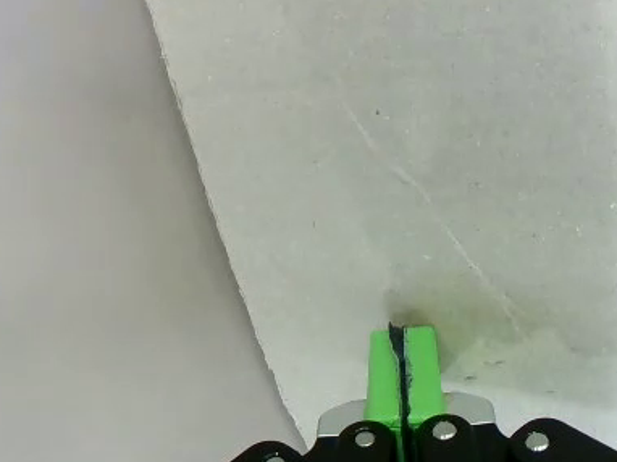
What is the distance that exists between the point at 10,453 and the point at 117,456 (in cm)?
6.4

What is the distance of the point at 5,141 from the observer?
195 mm

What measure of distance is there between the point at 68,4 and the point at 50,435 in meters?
0.20

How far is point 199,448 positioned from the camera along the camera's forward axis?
262 millimetres

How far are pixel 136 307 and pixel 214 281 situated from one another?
3.5 centimetres

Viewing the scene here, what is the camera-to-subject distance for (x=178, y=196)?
0.20 metres

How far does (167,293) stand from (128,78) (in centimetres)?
8.4

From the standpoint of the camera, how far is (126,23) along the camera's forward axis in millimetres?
178

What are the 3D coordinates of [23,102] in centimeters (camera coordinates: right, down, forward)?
(-10.2, -4.4, 18.9)

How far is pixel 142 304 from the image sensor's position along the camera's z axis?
226 millimetres

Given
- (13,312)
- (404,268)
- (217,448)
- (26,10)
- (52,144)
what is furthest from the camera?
(217,448)

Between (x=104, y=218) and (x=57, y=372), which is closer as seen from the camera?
(x=104, y=218)

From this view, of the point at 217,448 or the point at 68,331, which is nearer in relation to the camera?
the point at 68,331

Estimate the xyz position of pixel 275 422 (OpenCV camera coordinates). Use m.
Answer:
(-0.016, 0.086, 0.255)

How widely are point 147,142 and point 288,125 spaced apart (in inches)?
2.84

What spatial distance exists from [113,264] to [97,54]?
0.08 meters

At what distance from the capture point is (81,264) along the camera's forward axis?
217 millimetres

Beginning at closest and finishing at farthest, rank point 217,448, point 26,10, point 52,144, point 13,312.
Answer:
point 26,10
point 52,144
point 13,312
point 217,448

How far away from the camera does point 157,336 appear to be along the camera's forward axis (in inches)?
9.17

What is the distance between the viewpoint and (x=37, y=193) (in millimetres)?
204

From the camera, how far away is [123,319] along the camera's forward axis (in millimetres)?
229

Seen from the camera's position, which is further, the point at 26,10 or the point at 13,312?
the point at 13,312

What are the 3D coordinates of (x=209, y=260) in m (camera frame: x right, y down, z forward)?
(-0.037, 0.011, 0.217)
